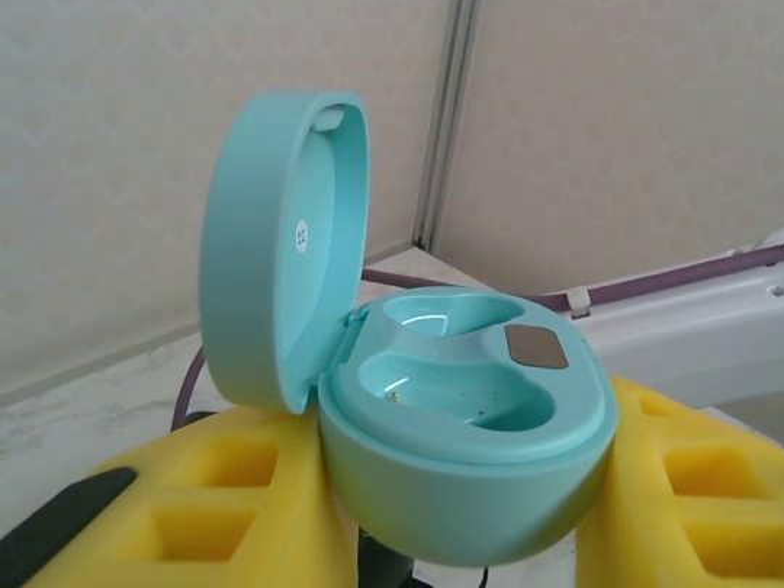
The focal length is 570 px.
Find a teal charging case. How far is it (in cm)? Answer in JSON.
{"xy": [511, 376], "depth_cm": 7.7}
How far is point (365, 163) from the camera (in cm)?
10.0
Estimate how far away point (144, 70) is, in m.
0.53
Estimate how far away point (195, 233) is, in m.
0.65
